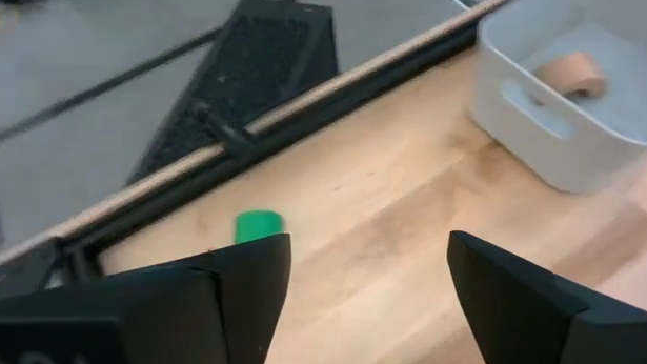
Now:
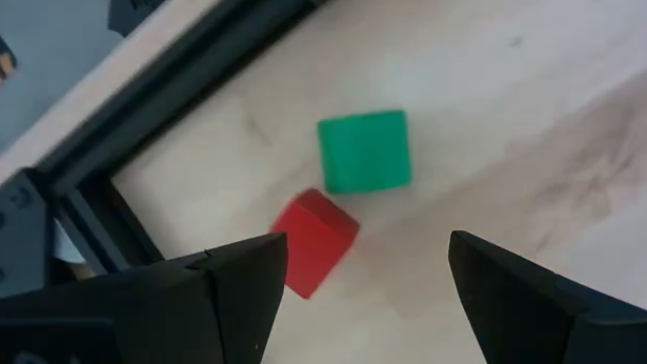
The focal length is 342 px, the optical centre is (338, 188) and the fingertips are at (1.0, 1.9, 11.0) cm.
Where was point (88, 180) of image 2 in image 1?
[89, 247]
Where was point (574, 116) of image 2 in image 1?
[365, 221]
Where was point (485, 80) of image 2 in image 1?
[322, 204]
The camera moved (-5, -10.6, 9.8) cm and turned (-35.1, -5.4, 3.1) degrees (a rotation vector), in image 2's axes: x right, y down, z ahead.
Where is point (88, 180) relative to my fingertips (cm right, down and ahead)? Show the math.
Match in image 1: (89, 247)
Lens distortion: small
With the camera's turn undone = (89, 247) rotated by (35.1, 5.4, -3.1) degrees = (117, 43)
Parallax in y = 43 - 180 = -137 px
Pixels from centre = 43 - 188 = -145 px
Depth = (focal length · move down - pixels from centre · move ahead) / parallax = (342 · (-10.6) - (-145) · 9.8) / (-137) = (-3625.2 - (-1421)) / (-137) = -2204.2 / (-137) = 16.1 cm
Right of the camera = (x - centre x) · depth / focal length = (88 - 338) · 16.1 / 342 = -11.8 cm
Down from the camera = (y - centre y) · depth / focal length = (180 - 188) · 16.1 / 342 = -0.4 cm
Offset = (right, down, depth) - fingertips = (-11.8, -0.4, 16.1) - (1.0, 1.9, 11.0) = (-12.8, -2.3, 5.1) cm
Between the fingers? no
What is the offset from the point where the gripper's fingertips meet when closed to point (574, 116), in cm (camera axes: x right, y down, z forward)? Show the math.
Match in image 1: (365, 221)
Lens distortion: small
With the camera's turn undone = (365, 221) rotated by (35.1, 5.4, -3.1) degrees = (401, -10)
Parallax in x = 401 - 574 = -173 px
Pixels from centre = 401 - 338 = 63 px
Depth = (focal length · move right - pixels from centre · move ahead) / parallax = (342 · (-5) - 63 · 9.8) / (-173) = (-1710 - 617.4) / (-173) = -2327.4 / (-173) = 13.5 cm
Right of the camera ≈ 9.5 cm
Down from the camera ≈ -2.9 cm
Offset = (right, down, depth) - fingertips = (9.5, -2.9, 13.5) - (1.0, 1.9, 11.0) = (8.5, -4.8, 2.5) cm
Between the fingers? no
